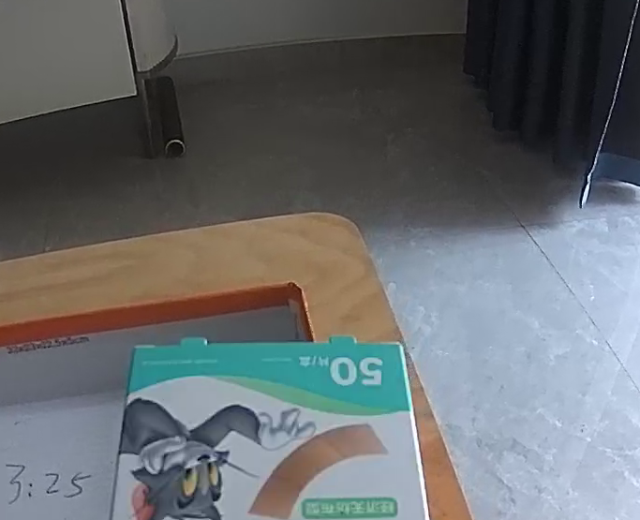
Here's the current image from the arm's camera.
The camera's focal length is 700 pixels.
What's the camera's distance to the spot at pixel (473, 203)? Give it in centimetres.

Approximately 113.7 centimetres.

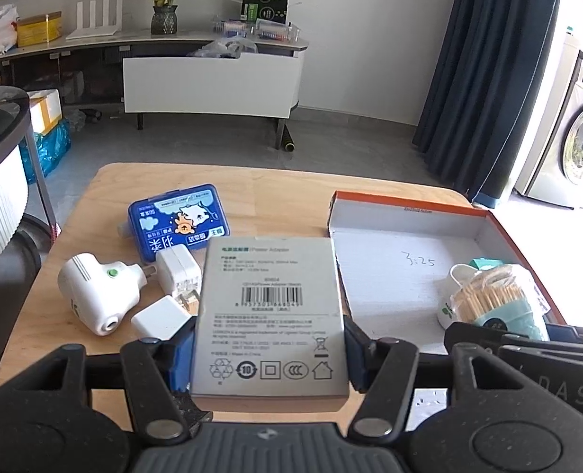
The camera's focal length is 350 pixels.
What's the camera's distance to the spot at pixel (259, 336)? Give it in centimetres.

Approximately 12.2 centimetres.

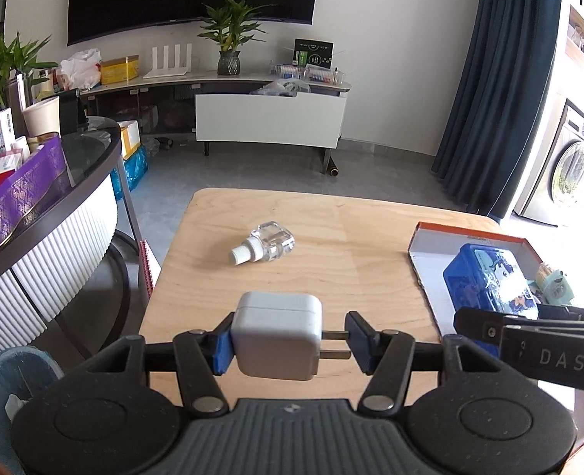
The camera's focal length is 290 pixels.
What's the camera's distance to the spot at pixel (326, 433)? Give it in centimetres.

Approximately 4.8 centimetres.

